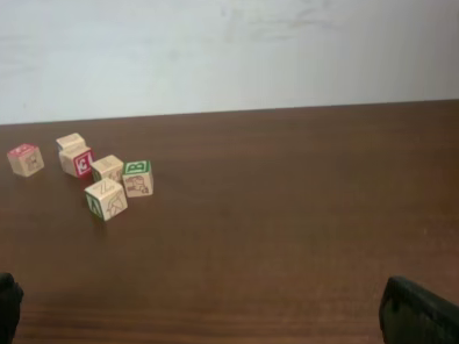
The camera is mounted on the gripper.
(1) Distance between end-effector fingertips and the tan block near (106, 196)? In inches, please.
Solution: 12 inches
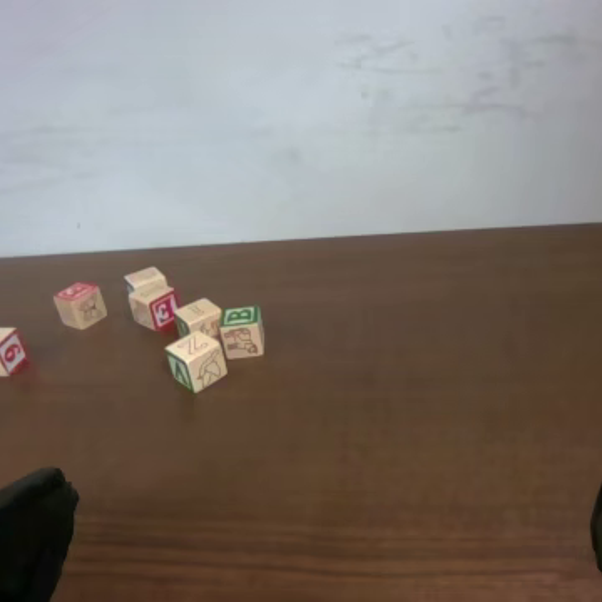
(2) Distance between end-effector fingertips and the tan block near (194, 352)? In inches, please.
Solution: 12 inches
